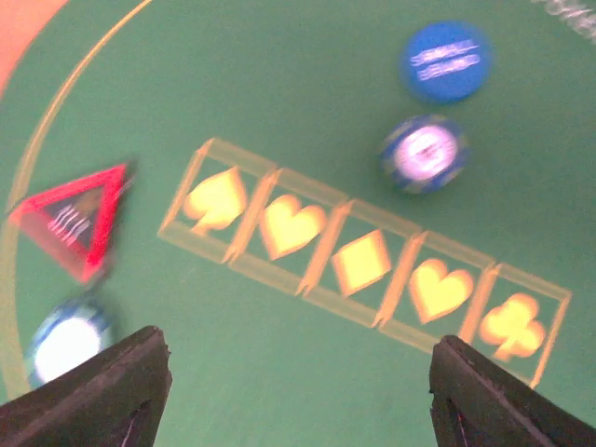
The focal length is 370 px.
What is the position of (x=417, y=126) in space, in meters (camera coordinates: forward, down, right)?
(0.200, -0.053, 0.065)

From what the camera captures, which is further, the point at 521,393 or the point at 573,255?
the point at 573,255

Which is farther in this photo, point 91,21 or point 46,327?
point 91,21

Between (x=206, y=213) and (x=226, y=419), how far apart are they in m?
0.115

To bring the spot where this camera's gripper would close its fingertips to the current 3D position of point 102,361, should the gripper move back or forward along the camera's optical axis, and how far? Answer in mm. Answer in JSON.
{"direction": "back", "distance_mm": 26}

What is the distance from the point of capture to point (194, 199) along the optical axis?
0.212 m

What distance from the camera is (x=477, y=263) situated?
0.204 m

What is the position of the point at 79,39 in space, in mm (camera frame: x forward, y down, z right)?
(225, -114, -137)

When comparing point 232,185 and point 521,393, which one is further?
point 232,185

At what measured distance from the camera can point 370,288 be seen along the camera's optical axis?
0.204 meters

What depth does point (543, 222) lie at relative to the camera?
0.205 m

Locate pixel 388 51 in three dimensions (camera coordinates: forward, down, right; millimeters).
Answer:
(218, -103, 54)

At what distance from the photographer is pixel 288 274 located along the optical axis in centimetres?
20.6

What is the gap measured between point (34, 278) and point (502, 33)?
31.3 cm

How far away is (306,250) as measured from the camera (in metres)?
0.207

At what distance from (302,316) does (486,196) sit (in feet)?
0.411

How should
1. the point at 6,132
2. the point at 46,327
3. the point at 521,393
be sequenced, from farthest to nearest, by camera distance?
the point at 6,132 > the point at 46,327 > the point at 521,393

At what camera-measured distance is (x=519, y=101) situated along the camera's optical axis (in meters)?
0.213

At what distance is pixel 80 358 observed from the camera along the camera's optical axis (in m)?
0.190

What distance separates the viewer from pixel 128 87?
0.724 ft

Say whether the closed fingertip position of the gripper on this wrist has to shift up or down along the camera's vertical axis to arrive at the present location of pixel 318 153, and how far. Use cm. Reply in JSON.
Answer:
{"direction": "up", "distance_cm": 7.4}

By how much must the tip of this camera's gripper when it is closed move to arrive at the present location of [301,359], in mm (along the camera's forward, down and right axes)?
(106, 42, 0)

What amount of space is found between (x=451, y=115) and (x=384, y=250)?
8.9 cm

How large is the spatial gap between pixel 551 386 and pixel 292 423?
0.467 feet

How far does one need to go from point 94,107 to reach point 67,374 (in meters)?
0.202

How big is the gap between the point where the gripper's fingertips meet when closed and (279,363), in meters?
0.115

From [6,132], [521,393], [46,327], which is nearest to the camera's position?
[521,393]
